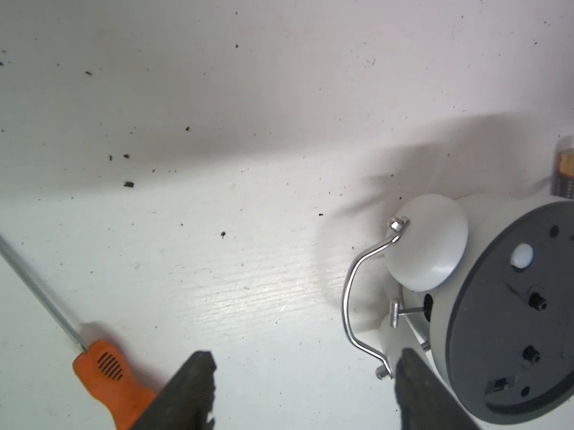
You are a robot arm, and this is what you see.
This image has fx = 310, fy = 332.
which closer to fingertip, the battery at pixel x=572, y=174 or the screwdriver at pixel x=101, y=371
Nearer: the screwdriver

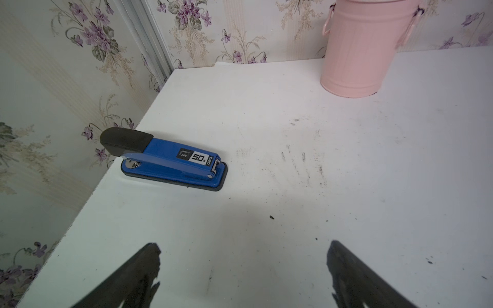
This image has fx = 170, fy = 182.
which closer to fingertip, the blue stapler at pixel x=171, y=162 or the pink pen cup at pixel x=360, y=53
Nearer: the blue stapler

